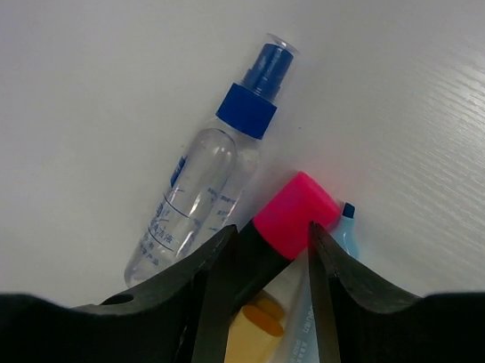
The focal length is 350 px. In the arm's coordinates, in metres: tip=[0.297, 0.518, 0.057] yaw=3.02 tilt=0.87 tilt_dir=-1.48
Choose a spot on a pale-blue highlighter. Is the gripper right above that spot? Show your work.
Pale-blue highlighter: at (343, 230)
Going straight down, the gripper lands at: (276, 230)
Gap right in the picture: about 0.028 m
Gap up in the picture: about -0.002 m
Picture right, in the arm's axes = (cos(yaw), sin(yaw)) = (cos(3.02), sin(3.02)) = (-0.993, 0.121)
Picture up, in the arm's axes = (-sin(yaw), cos(yaw)) = (-0.121, -0.993)
Move = gap right * picture right + gap up * picture up = 0.028 * (-0.993, 0.121) + (-0.002) * (-0.121, -0.993) = (-0.028, 0.005) m
Target = tip + move = (0.297, 0.518) + (-0.028, 0.005) = (0.269, 0.523) m
Distance to move = sqrt((-0.028)^2 + 0.005^2) = 0.028 m
Lined up (within 0.02 m)? 0.028 >= 0.02, so no
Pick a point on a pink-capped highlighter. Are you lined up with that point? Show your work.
Pink-capped highlighter: at (295, 209)
Going straight down, the gripper lands at: (276, 230)
Gap right in the picture: about 0.008 m
Gap up in the picture: about 0.009 m
Picture right, in the arm's axes = (cos(yaw), sin(yaw)) = (cos(3.02), sin(3.02)) = (-0.993, 0.121)
Picture up, in the arm's axes = (-sin(yaw), cos(yaw)) = (-0.121, -0.993)
Move = gap right * picture right + gap up * picture up = 0.008 * (-0.993, 0.121) + 0.009 * (-0.121, -0.993) = (-0.009, -0.008) m
Target = tip + move = (0.297, 0.518) + (-0.009, -0.008) = (0.288, 0.510) m
Distance to move = sqrt((-0.009)^2 + (-0.008)^2) = 0.012 m
Lined up (within 0.02 m)? 0.012 < 0.02, so yes
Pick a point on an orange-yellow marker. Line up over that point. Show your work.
Orange-yellow marker: at (252, 340)
Going straight down, the gripper lands at: (276, 230)
Gap right in the picture: about -0.014 m
Gap up in the picture: about -0.053 m
Picture right, in the arm's axes = (cos(yaw), sin(yaw)) = (cos(3.02), sin(3.02)) = (-0.993, 0.121)
Picture up, in the arm's axes = (-sin(yaw), cos(yaw)) = (-0.121, -0.993)
Move = gap right * picture right + gap up * picture up = -0.014 * (-0.993, 0.121) + (-0.053) * (-0.121, -0.993) = (0.020, 0.051) m
Target = tip + move = (0.297, 0.518) + (0.020, 0.051) = (0.317, 0.569) m
Distance to move = sqrt(0.020^2 + 0.051^2) = 0.055 m
Lined up already (within 0.02 m)? 0.055 >= 0.02, so no
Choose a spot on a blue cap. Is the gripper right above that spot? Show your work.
Blue cap: at (246, 110)
Going straight down, the gripper lands at: (276, 230)
Gap right in the picture: about -0.011 m
Gap up in the picture: about 0.052 m
Picture right, in the arm's axes = (cos(yaw), sin(yaw)) = (cos(3.02), sin(3.02)) = (-0.993, 0.121)
Picture up, in the arm's axes = (-sin(yaw), cos(yaw)) = (-0.121, -0.993)
Move = gap right * picture right + gap up * picture up = -0.011 * (-0.993, 0.121) + 0.052 * (-0.121, -0.993) = (0.005, -0.053) m
Target = tip + move = (0.297, 0.518) + (0.005, -0.053) = (0.302, 0.465) m
Distance to move = sqrt(0.005^2 + (-0.053)^2) = 0.053 m
Lined up (within 0.02 m)? 0.053 >= 0.02, so no
